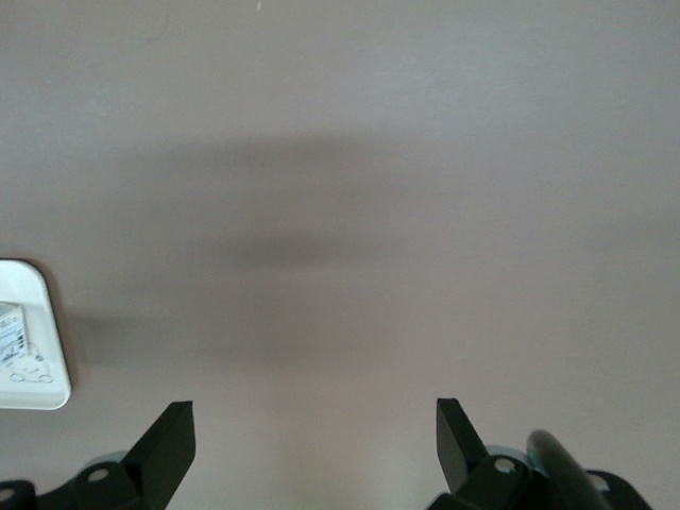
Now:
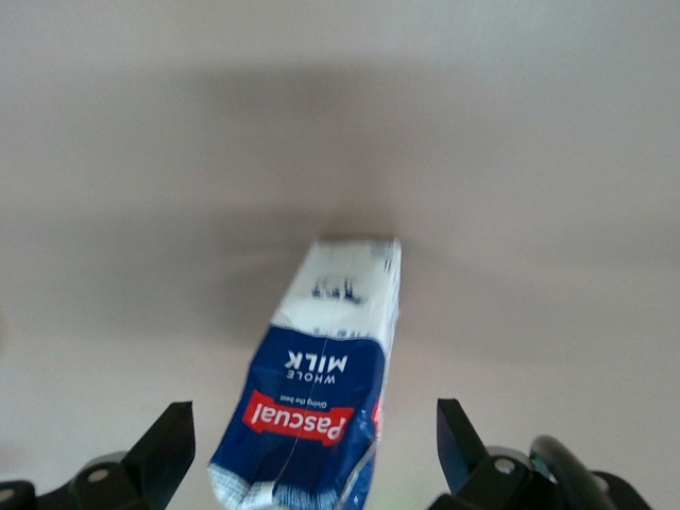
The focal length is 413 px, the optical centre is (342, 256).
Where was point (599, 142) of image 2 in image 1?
[513, 216]
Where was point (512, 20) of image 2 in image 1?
[449, 149]
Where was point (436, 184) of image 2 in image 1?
[413, 247]
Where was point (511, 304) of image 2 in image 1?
[474, 327]
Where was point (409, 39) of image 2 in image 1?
[389, 162]
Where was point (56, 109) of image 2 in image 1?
[157, 212]
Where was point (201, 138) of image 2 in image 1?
[256, 226]
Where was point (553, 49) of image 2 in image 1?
[475, 164]
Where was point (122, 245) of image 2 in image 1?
[193, 303]
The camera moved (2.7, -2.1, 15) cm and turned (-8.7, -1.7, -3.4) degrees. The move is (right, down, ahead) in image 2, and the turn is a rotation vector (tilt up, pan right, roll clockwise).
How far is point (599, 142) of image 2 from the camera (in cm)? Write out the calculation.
Match in image 1: (513, 216)
Lens distortion: small
Without the rotation = (513, 216) rotated by (8.7, 1.7, 3.4) degrees = (536, 161)
Shift in x = 536 - 599 = -63 px
Pixels from centre = 536 - 342 = 194 px
Depth = (focal length × move right - pixels from centre × move ahead) / shift = (413 × 2.7 - 194 × 15) / (-63) = (1115.1 - 2910) / (-63) = -1794.9 / (-63) = 28.5 cm
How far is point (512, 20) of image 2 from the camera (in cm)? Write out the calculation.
Match in image 1: (449, 149)
Lens distortion: small
Without the rotation = (449, 149) rotated by (8.7, 1.7, 3.4) degrees = (477, 85)
Shift in y = 85 - 20 = 65 px
Pixels from centre = 85 - 256 = -171 px
Depth = (focal length × move down - pixels from centre × move ahead) / shift = (413 × (-2.1) - (-171) × 15) / 65 = (-867.3 - (-2565)) / 65 = 1697.7 / 65 = 26.1 cm
